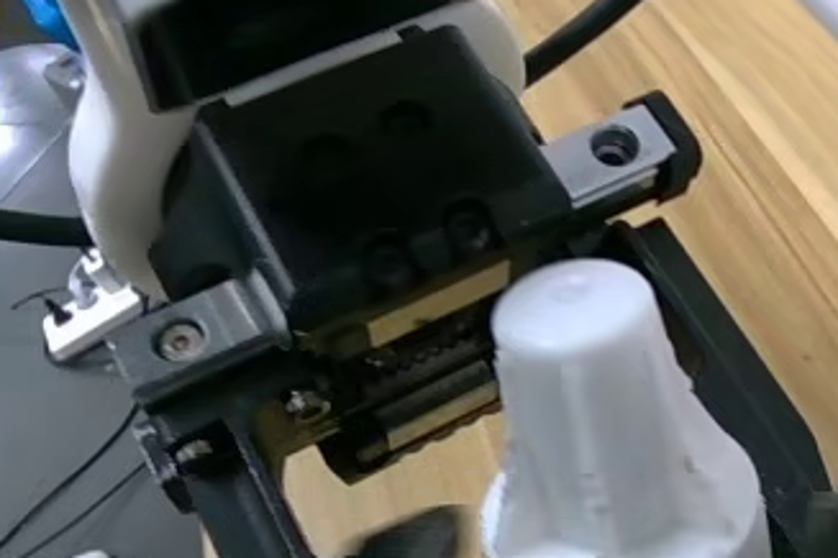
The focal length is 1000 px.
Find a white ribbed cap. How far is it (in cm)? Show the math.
Pixel: (626, 549)
Endpoints: (483, 525), (754, 471)
Span in pixels = √((754 - 483)² + (525 - 471)²) = 276 px
True span ≈ 2.4 cm
Distance from the camera = focal length × true span / span in pixels = 1000 × 2.4 / 276 = 8.7 cm
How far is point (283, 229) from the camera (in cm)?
11.6
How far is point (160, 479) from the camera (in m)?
0.124
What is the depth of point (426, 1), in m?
0.103
